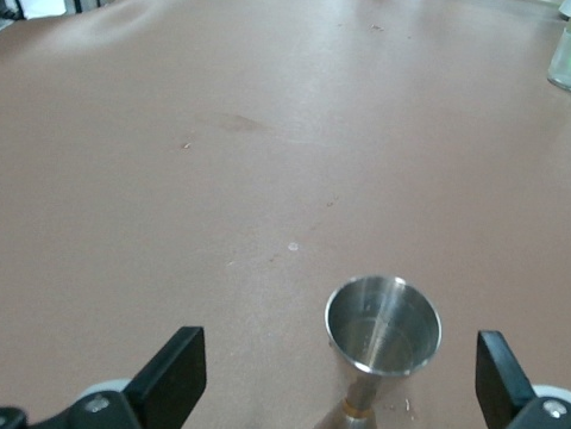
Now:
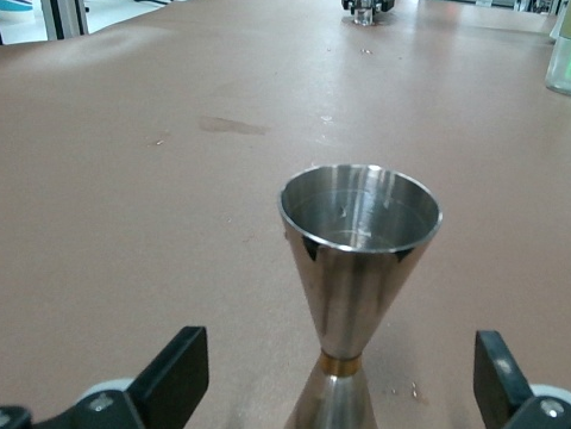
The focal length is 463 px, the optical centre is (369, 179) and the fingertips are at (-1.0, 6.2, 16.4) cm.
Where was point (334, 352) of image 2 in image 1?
[354, 404]
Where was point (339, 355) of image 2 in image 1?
[358, 406]
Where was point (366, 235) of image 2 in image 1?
[388, 327]
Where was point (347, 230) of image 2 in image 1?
[372, 318]
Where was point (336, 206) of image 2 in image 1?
[363, 302]
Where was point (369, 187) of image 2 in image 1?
[392, 293]
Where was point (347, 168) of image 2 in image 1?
[373, 277]
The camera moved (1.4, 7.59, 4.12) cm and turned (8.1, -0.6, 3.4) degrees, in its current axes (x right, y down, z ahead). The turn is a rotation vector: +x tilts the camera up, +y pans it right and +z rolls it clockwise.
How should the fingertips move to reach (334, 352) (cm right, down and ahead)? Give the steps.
Match in image 1: (354, 404)
Lens distortion: small
With the camera's turn undone = (354, 404) rotated by (-8.1, 0.6, -3.4) degrees = (374, 492)
Shift in y = 492 - 352 = 140 px
Pixels from centre = 492 - 179 = 313 px
Depth = (focal length · move down - pixels from centre · move ahead) / shift = (463 · 7.59 - 313 · 4.12) / 140 = (3514.17 - 1289.56) / 140 = 2224.61 / 140 = 15.9 cm
Right of the camera = (x - centre x) · depth / focal length = (334 - 369) · 15.9 / 463 = -1.2 cm
Down from the camera = (y - centre y) · depth / focal length = (352 - 179) · 15.9 / 463 = 5.9 cm
From the fingertips = (right, down, depth) - fingertips = (-1.2, 5.9, 15.9) - (-1.0, 6.2, 16.4) = (-0.2, -0.3, -0.5) cm
Is that point where the fingertips would close? yes
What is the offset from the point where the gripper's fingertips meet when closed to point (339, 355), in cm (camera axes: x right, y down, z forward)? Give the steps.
Match in image 1: (358, 406)
Lens distortion: small
With the camera's turn undone = (358, 406) rotated by (-8.1, 0.6, -3.4) degrees = (379, 494)
Shift in y = 494 - 355 = 139 px
Pixels from centre = 494 - 179 = 315 px
Depth = (focal length · move down - pixels from centre · move ahead) / shift = (463 · 7.59 - 315 · 4.12) / 139 = (3514.17 - 1297.8) / 139 = 2216.37 / 139 = 15.9 cm
Right of the camera = (x - centre x) · depth / focal length = (339 - 369) · 15.9 / 463 = -1.0 cm
Down from the camera = (y - centre y) · depth / focal length = (355 - 179) · 15.9 / 463 = 6.0 cm
From the fingertips = (right, down, depth) - fingertips = (-1.0, 6.0, 15.9) - (-1.0, 6.2, 16.4) = (0.0, -0.2, -0.5) cm
Is that point where the fingertips would close? yes
